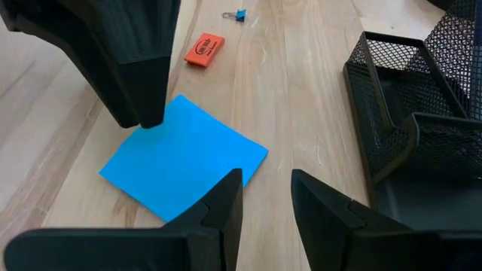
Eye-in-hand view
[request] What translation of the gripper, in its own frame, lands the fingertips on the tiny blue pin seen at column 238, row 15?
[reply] 0.6 inches to the left, 3.4 inches up and 7.5 inches forward.
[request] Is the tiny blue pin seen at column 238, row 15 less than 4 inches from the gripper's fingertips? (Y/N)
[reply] N.
